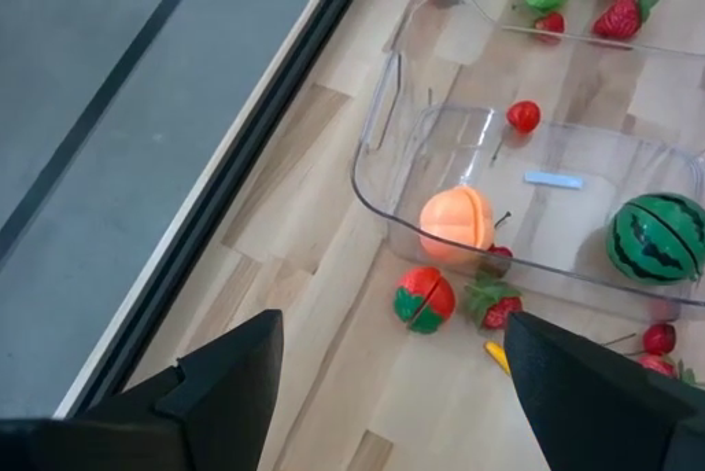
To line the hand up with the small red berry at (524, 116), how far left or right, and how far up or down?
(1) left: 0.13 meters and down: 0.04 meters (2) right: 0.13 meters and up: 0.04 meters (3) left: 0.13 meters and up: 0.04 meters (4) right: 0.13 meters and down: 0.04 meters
(2)
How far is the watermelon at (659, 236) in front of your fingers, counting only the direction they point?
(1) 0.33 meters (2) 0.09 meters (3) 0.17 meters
(3)
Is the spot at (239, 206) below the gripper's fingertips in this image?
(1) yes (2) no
(2)
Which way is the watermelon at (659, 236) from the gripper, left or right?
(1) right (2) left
(1)
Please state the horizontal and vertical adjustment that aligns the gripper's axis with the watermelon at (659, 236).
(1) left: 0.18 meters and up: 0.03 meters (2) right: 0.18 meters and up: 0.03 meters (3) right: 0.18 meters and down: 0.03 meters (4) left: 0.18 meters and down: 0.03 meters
(3)
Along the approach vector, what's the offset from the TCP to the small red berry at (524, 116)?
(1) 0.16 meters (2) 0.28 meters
(2)
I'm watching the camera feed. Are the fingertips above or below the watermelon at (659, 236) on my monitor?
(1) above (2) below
(2)
